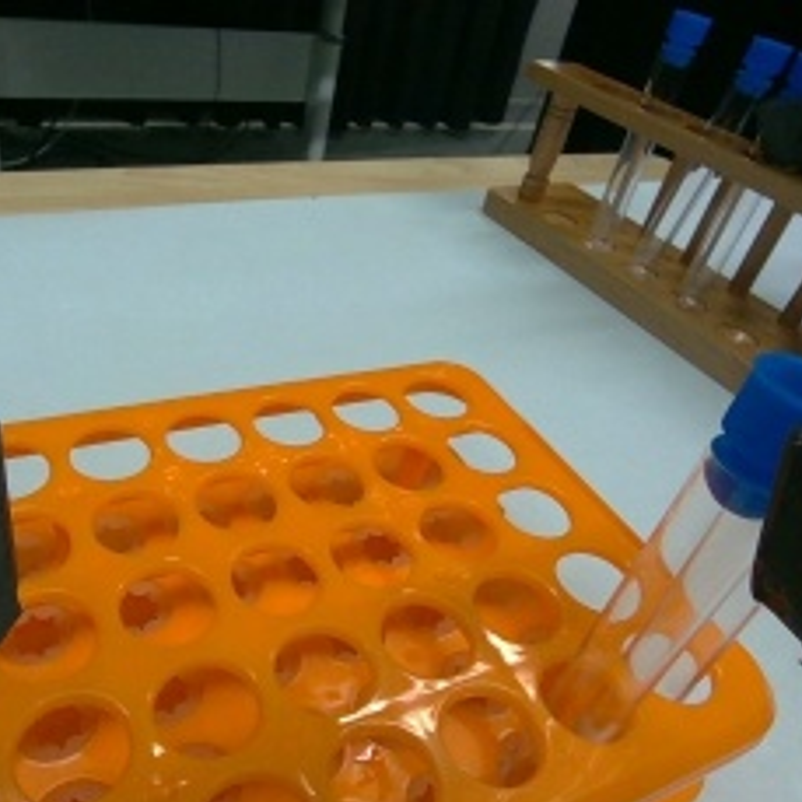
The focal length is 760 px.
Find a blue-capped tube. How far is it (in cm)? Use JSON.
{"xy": [628, 166], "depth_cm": 37.7}
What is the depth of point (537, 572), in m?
0.166
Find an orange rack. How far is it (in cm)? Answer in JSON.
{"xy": [320, 551], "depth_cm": 16.1}
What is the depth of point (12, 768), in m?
0.118
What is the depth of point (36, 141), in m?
1.934
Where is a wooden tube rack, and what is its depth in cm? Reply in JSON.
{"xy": [723, 330], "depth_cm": 35.2}
